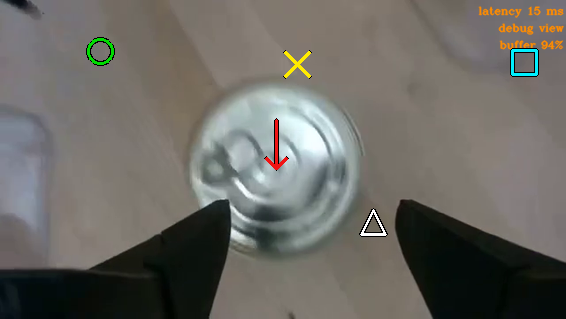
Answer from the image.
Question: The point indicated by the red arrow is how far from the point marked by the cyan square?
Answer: The segment joining the point marked by the cyan square and the point indicated by the red arrow has a length of 14.9 centimetres.

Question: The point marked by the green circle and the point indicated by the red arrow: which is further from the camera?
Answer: Between the point marked by the green circle and the point indicated by the red arrow, the more distant from the lens is the point marked by the green circle.

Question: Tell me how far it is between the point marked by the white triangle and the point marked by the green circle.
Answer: Taking depth into account, the point marked by the white triangle and the point marked by the green circle are 22.0 centimetres apart.

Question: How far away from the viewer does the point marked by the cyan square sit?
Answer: The camera is separated from the point marked by the cyan square by 15.5 centimetres.

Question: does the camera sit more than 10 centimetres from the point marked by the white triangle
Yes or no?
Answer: yes

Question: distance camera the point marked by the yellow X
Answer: In this image, the depth of the point marked by the yellow X is roughly 17.8 centimetres.

